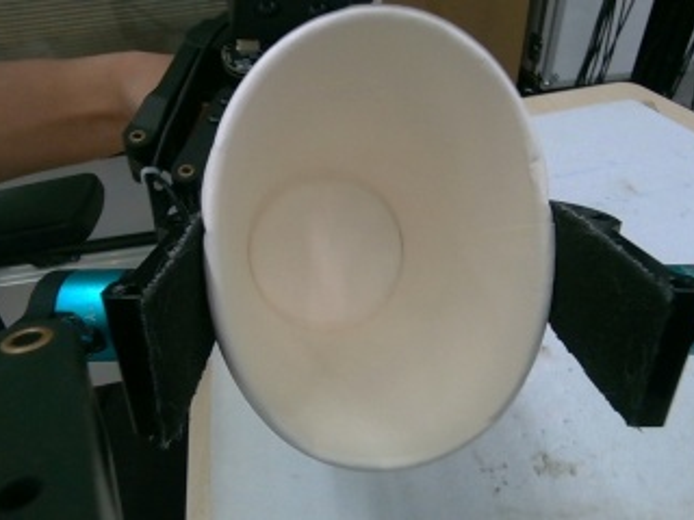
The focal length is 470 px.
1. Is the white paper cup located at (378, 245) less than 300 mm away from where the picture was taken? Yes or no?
Yes.
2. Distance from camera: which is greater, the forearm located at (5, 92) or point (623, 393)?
The forearm located at (5, 92).
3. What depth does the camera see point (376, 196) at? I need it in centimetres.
14.4 cm.
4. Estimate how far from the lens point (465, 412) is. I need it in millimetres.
102 mm.
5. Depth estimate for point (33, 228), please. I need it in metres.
0.355 m.
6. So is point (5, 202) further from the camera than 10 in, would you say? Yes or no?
Yes.
